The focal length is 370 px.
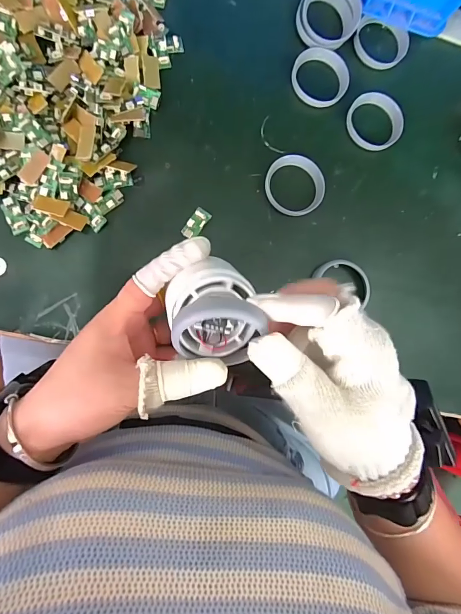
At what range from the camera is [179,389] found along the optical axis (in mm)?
223

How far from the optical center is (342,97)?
382 millimetres

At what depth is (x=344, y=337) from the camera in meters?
0.207

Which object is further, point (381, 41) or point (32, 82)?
point (381, 41)

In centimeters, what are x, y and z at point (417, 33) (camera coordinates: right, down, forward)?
(20.8, -30.4, 40.0)

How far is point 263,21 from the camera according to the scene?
0.378 meters

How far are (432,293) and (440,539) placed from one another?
0.222 meters

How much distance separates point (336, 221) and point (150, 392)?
0.855ft

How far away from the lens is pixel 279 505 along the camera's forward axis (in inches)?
9.00

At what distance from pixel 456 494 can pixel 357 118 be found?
1.214 meters

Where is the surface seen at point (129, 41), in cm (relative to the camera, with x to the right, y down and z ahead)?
(-9.6, -25.1, 34.2)

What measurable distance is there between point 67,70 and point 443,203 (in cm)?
40.4

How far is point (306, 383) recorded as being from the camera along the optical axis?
0.673 ft

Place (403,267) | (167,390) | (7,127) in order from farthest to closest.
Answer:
(403,267), (7,127), (167,390)

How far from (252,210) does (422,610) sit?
0.348 m

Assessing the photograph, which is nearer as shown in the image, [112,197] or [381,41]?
[112,197]

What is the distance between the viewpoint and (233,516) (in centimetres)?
21.8

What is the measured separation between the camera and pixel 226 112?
366 millimetres

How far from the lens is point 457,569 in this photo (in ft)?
0.926

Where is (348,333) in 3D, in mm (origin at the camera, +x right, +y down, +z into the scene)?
(66, 15, 206)

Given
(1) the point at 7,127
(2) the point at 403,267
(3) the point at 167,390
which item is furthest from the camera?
(2) the point at 403,267

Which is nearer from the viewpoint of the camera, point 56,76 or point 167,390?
point 167,390

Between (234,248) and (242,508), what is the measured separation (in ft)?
0.720
